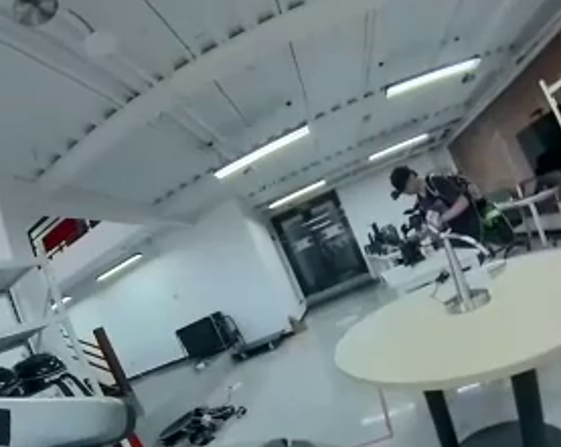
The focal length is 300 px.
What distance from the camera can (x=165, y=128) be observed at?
10.082ft

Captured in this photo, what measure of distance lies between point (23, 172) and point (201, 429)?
2933mm

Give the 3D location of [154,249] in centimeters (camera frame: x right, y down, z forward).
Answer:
(-235.4, 43.6, 552.8)

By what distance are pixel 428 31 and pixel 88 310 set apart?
7193 millimetres

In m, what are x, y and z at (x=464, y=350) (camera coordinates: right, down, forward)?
(0.425, 0.277, 0.587)

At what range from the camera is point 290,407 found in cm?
232.5

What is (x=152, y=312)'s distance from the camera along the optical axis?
5393 mm

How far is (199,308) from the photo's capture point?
5320 mm

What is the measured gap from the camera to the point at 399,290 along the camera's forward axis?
1.78 meters

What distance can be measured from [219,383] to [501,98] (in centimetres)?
650.3

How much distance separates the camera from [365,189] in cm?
576.5

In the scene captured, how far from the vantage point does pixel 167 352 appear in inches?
208.05

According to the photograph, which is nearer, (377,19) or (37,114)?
(37,114)

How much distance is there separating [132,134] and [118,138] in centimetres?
38.0

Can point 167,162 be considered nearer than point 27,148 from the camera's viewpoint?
No

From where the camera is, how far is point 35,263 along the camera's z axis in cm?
181.6

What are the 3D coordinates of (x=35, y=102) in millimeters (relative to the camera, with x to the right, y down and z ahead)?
(-1742, -953, 1893)

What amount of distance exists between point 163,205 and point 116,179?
1.28m

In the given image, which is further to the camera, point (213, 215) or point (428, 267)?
point (213, 215)

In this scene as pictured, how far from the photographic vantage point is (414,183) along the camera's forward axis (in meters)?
2.39

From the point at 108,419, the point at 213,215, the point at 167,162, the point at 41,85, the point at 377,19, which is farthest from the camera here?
the point at 213,215

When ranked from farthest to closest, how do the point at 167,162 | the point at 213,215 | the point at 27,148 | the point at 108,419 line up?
the point at 213,215, the point at 167,162, the point at 27,148, the point at 108,419

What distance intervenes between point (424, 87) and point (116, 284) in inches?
252.00
